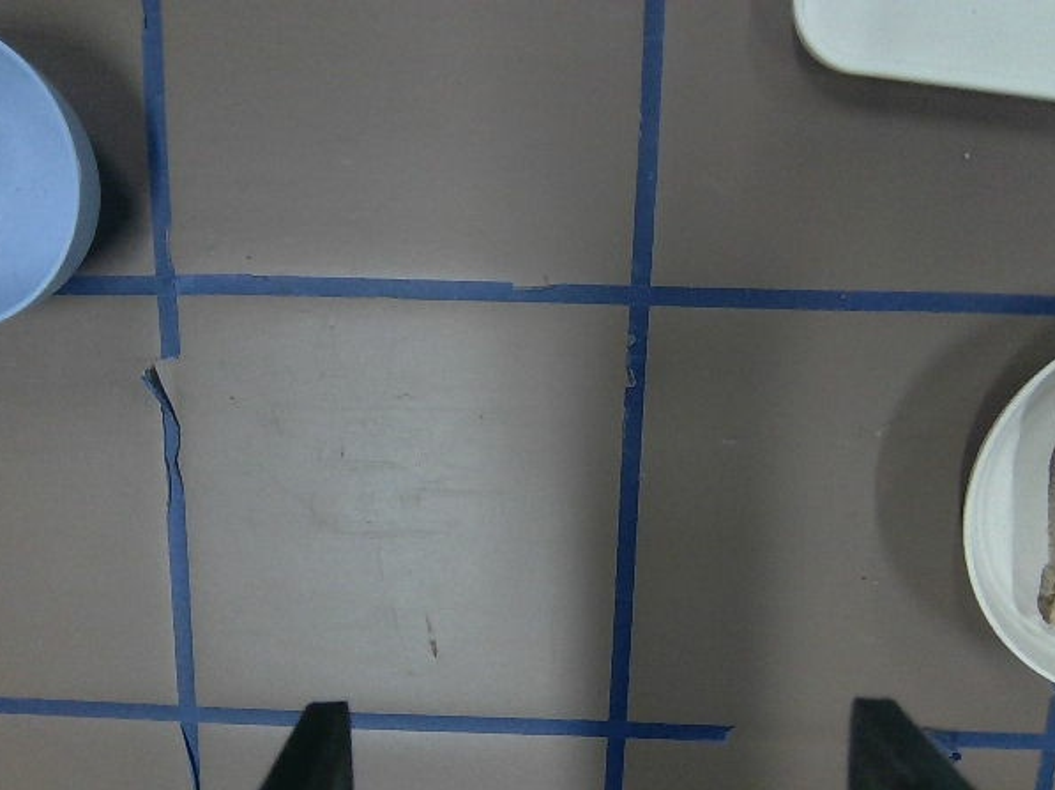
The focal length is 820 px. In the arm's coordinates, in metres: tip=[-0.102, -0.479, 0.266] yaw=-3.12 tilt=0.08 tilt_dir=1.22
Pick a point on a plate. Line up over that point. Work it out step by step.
Plate: pixel (1006, 499)
Spot straight below the gripper: (567, 445)
Offset right in the image ≈ 0.227 m
Offset up in the image ≈ -0.028 m
Image right, in the arm's axes = (cos(yaw), sin(yaw)) = (cos(-3.12), sin(-3.12)) = (-1.000, -0.022)
Image up, in the arm's axes = (-sin(yaw), cos(yaw)) = (0.022, -1.000)
Move = offset right × image right + offset up × image up = 0.227 × (-1.000, -0.022) + (-0.028) × (0.022, -1.000) = (-0.228, 0.023) m
Target = tip + move = (-0.102, -0.479) + (-0.228, 0.023) = (-0.330, -0.456) m
Length of the move = √((-0.228)² + 0.023²) = 0.229 m
Lined up before moving (within 0.02 m)? 0.229 ≥ 0.02, so no
